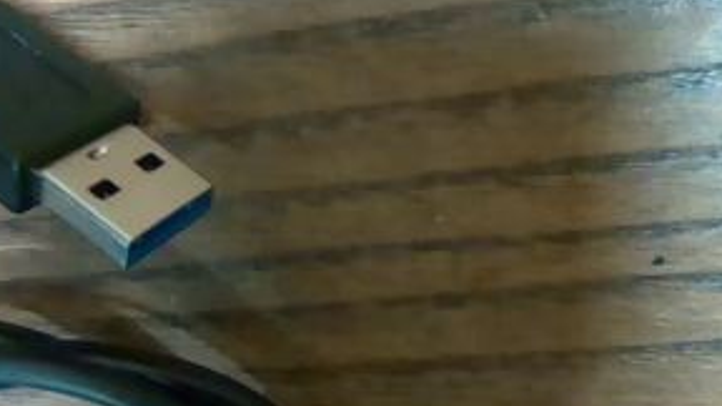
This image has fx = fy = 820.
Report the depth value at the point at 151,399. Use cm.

It's 9.5 centimeters away.

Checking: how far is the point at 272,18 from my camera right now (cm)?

The depth is 9.1 centimeters.

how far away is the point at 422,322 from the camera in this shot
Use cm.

The camera is 9.3 centimeters from the point at 422,322.

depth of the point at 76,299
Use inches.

4.0 inches, roughly.

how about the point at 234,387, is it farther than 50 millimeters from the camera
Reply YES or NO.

YES

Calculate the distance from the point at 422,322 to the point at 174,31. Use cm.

It's about 4.3 centimeters.

